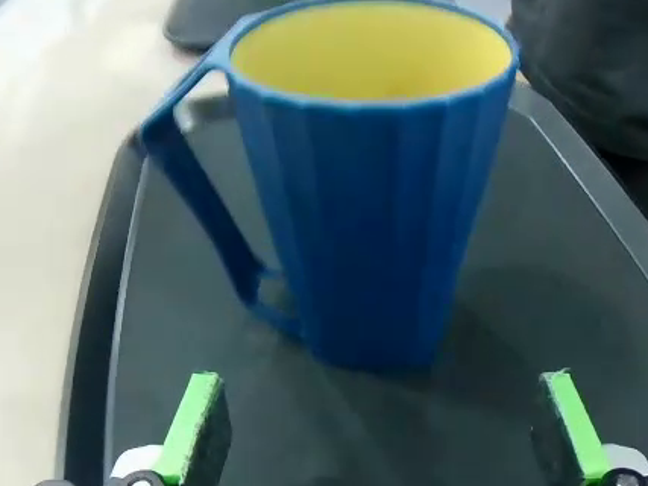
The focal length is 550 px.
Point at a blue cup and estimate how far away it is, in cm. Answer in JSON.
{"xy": [371, 169], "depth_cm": 13.1}
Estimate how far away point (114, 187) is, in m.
0.27
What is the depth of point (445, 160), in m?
0.14
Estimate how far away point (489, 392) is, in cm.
20.2
